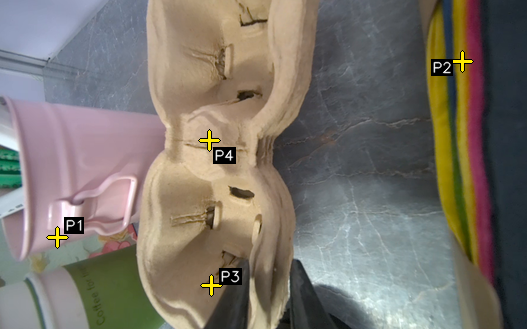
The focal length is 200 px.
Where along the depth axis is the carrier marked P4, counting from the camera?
Close to 110 mm.

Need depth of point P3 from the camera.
Approximately 134 mm.

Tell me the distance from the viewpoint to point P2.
Looks like 61 mm.

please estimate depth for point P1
Approximately 123 mm.

